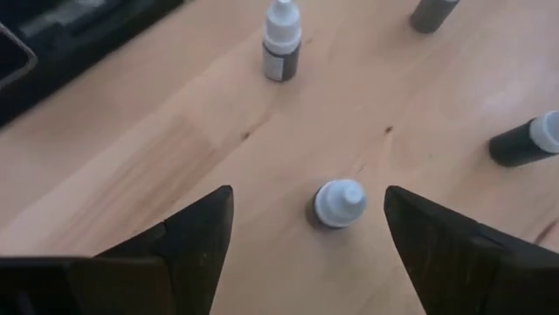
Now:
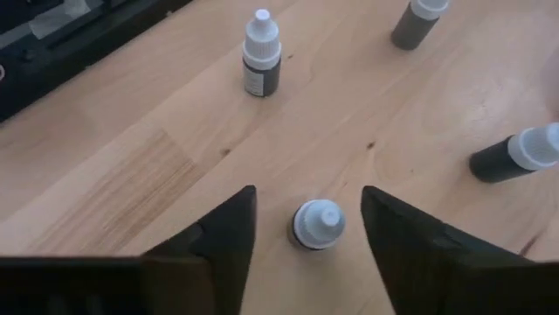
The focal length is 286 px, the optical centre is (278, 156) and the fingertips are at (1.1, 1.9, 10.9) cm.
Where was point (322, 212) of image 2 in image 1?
[344, 191]
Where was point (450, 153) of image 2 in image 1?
[468, 137]
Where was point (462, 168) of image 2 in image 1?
[481, 152]
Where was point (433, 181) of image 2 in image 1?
[451, 165]
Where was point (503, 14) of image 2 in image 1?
out of view
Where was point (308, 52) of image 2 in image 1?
[327, 36]
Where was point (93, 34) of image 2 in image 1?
[113, 22]
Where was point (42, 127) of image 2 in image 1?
[68, 112]
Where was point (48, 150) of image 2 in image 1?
[74, 136]
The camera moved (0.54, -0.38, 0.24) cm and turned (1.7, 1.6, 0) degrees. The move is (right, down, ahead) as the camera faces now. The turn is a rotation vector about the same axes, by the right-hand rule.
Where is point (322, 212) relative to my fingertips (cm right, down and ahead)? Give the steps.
In image 1: (344, 191)
Lens distortion: small
Corrected for the turn = (344, 191) rotated by (-1.7, -1.6, 0) degrees = (336, 199)
Parallax in x = 336 − 322 = 14 px
Pixels from centre = 336 − 278 = 58 px
Depth = (focal length × move right − pixels from centre × move ahead) ÷ parallax = (286 × 0.54 − 58 × 0.24) ÷ 14 = (154.44 − 13.92) ÷ 14 = 140.52 ÷ 14 = 10.0 cm
Right of the camera = (x − centre x) × depth ÷ focal length = (322 − 278) × 10.0 ÷ 286 = 1.5 cm
Down from the camera = (y − centre y) × depth ÷ focal length = (212 − 156) × 10.0 ÷ 286 = 2.0 cm
From the fingertips = (right, down, depth) − fingertips = (1.5, 2.0, 10.0) − (1.1, 1.9, 10.9) = (0.4, 0.1, -0.9) cm
Between the fingers? yes
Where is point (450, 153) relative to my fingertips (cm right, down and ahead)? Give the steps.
In image 1: (468, 137)
Lens distortion: small
Corrected for the turn = (468, 137) rotated by (-1.7, -1.6, 0) degrees = (456, 146)
Parallax in y = 146 − 153 = -7 px, too small to triangulate
Estimated depth ≈ 15.5 cm
Right of the camera = (x − centre x) × depth ÷ focal length = (450 − 278) × 15.5 ÷ 286 = 9.3 cm
Down from the camera = (y − centre y) × depth ÷ focal length = (153 − 156) × 15.5 ÷ 286 = -0.2 cm
From the fingertips = (right, down, depth) − fingertips = (9.3, -0.2, 15.5) − (1.1, 1.9, 10.9) = (8.2, -2.1, 4.6) cm
Between the fingers? no
